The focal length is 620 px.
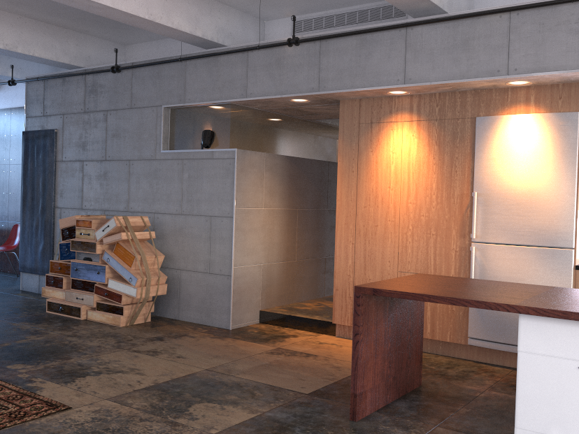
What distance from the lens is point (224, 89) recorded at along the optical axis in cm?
741

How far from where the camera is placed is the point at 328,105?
295 inches

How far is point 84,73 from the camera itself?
28.8 ft

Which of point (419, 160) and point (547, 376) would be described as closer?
point (547, 376)

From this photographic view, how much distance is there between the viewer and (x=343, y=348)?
658 centimetres

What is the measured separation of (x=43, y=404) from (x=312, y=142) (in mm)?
5491

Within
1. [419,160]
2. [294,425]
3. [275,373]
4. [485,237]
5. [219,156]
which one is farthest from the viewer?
[219,156]

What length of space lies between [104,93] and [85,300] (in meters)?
2.93

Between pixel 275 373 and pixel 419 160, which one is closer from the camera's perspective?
pixel 275 373

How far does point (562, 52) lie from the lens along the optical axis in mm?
5201

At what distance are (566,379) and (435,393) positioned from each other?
155cm

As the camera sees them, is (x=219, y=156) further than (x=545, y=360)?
Yes

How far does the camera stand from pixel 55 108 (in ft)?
30.7

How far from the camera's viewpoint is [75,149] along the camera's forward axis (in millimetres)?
9083

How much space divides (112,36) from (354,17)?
394 centimetres

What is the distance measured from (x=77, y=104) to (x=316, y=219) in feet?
12.7

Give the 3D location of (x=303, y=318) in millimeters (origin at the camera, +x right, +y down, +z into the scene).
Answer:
(173, 1212, 7412)

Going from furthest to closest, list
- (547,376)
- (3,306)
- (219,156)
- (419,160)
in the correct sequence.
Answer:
(3,306)
(219,156)
(419,160)
(547,376)

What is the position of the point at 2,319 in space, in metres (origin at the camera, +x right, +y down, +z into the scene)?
(-3.49, 1.24, 7.61)

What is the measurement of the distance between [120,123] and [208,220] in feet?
6.88

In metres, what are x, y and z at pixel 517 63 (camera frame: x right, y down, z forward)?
(2.01, -1.36, 5.41)

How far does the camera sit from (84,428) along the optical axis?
4144 mm

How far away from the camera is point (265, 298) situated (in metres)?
7.89
